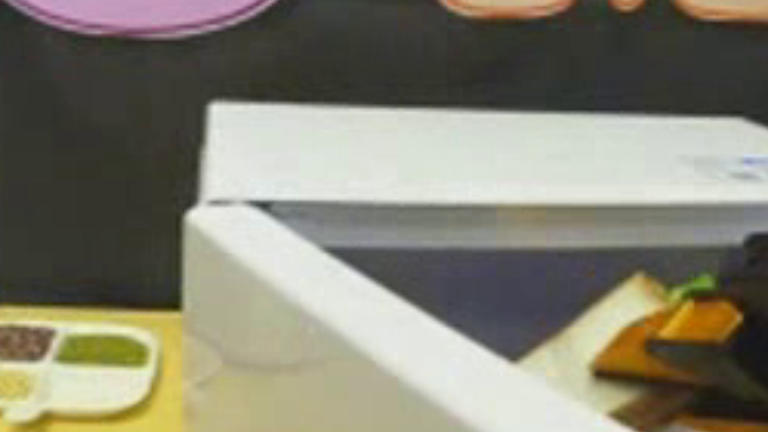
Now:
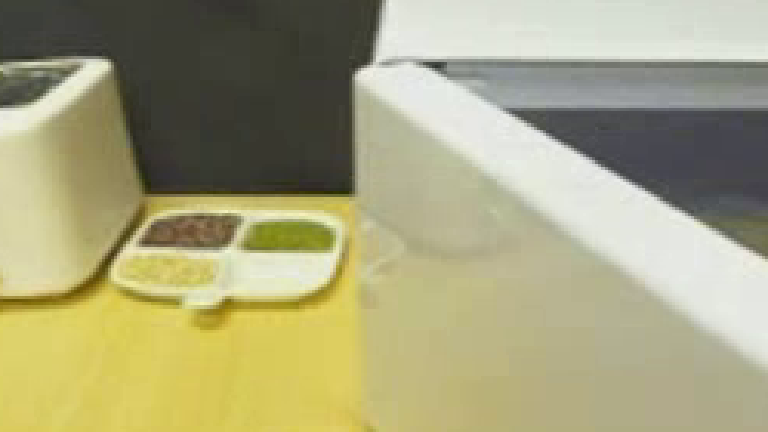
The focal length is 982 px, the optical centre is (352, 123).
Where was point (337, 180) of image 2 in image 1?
[156, 294]
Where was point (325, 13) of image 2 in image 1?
[143, 134]
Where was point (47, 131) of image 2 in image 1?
out of view
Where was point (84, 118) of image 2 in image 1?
out of view
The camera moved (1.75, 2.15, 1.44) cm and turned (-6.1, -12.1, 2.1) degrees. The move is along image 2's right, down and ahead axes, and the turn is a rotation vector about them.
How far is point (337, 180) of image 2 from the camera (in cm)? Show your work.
In image 1: (156, 294)
Lens distortion: too large to triangulate
Depth ≈ 82.3 cm
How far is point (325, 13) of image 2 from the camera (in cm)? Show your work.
In image 1: (143, 134)
Lens distortion: too large to triangulate
Depth ≈ 76.5 cm
